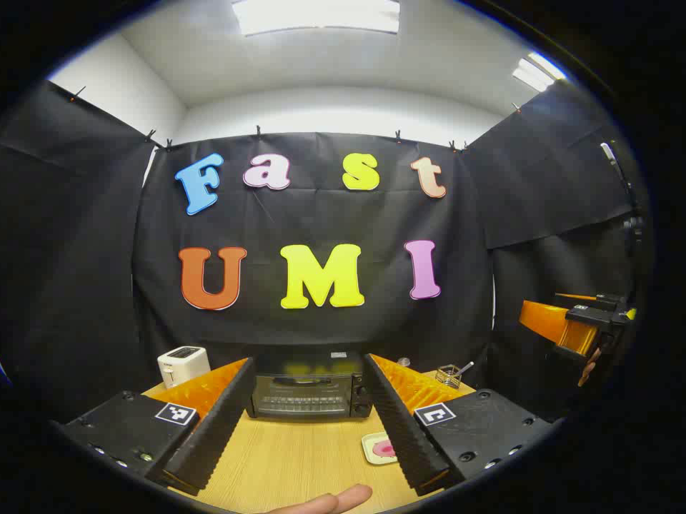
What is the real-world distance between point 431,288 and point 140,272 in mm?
1290

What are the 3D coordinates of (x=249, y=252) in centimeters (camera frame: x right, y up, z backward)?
(-38.8, 2.3, -88.9)

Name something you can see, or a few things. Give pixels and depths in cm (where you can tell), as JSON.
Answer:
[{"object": "toaster", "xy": [182, 365], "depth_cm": 50.5}, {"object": "wooden counter", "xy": [294, 457]}, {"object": "black oven", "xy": [311, 395], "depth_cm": 48.2}]

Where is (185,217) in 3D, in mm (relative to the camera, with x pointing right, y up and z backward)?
(-717, 216, -855)

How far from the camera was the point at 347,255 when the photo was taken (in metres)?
0.949

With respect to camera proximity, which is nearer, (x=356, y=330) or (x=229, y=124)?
(x=356, y=330)

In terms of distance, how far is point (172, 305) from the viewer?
0.749 m

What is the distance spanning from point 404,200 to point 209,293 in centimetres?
97.1

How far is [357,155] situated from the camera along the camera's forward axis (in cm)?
104.3

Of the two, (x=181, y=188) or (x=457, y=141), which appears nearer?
(x=181, y=188)

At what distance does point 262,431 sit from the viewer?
41.1 centimetres

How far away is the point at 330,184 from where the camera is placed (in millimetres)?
1003

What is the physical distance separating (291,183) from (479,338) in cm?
124.6

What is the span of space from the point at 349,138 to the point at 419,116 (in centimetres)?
79.0

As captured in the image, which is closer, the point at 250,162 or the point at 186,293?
the point at 186,293

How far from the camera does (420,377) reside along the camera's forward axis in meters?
0.108

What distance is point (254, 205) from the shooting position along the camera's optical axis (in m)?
0.928

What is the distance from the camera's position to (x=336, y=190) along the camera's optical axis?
99.3 centimetres
